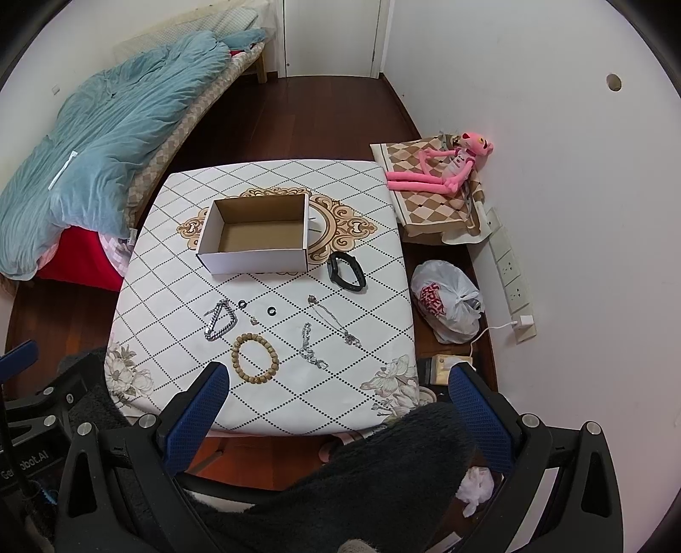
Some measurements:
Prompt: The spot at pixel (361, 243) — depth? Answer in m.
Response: 0.49

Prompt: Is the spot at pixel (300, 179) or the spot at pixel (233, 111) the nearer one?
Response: spot at pixel (300, 179)

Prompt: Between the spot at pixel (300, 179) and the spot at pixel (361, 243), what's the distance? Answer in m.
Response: 0.22

